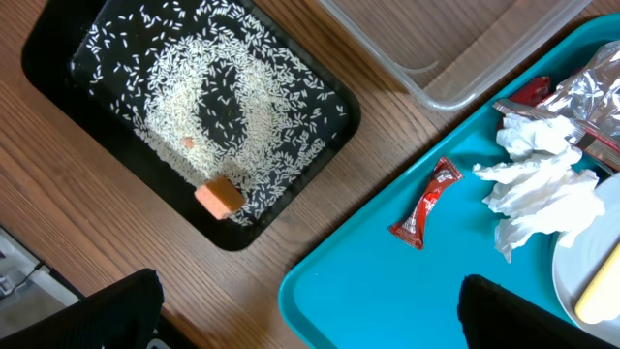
Q1. Which side of the small red packet at [408, 231], left or right from the camera's view, is farther from the orange cube at [218, 195] for a hand to reach in?
A1. right

Q2. Mirror this picture across its horizontal midline: is the small red packet at [408, 231] now right or left of centre?
A2. right

